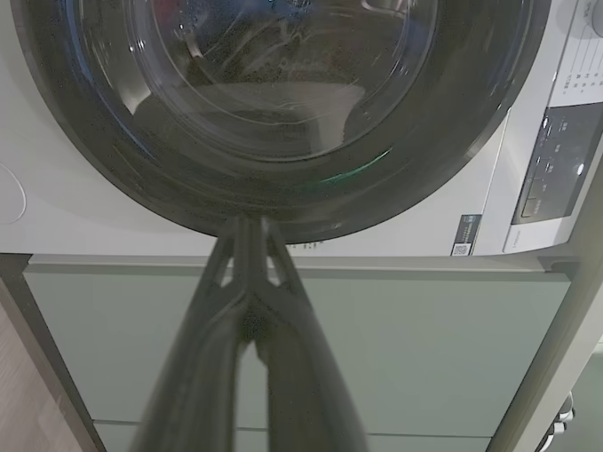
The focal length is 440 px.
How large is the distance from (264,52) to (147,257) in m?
0.35

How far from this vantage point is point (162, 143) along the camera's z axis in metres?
0.45

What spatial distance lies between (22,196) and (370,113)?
44.7cm

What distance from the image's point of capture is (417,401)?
0.78 meters

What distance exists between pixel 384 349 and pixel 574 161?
37.0 cm

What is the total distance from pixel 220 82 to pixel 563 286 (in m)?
0.53

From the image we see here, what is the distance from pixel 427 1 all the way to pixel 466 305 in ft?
1.37

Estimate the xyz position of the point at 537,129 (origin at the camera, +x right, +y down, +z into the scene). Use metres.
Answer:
(0.259, -0.107, 0.491)

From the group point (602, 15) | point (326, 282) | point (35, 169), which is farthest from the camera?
point (326, 282)

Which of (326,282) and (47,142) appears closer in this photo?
(47,142)

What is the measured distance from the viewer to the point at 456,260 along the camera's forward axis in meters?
0.62

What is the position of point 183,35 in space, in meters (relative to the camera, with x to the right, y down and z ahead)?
(-0.124, -0.199, 0.429)

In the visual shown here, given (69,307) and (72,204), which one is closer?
(72,204)

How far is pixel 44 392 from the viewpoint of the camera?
869 millimetres

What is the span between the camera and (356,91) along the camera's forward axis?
0.46 meters

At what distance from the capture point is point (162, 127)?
1.484 ft

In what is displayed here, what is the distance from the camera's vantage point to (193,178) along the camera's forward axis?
1.570 ft

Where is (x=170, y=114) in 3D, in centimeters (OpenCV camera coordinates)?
(-14.5, -12.4, 46.4)

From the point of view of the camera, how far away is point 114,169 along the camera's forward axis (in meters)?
0.46

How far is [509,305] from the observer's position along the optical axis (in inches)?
25.59

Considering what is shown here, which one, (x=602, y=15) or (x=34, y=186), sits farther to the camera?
(x=34, y=186)

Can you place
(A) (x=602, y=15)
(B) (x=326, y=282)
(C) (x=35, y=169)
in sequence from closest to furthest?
(A) (x=602, y=15) → (C) (x=35, y=169) → (B) (x=326, y=282)

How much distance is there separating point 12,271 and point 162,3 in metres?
0.47
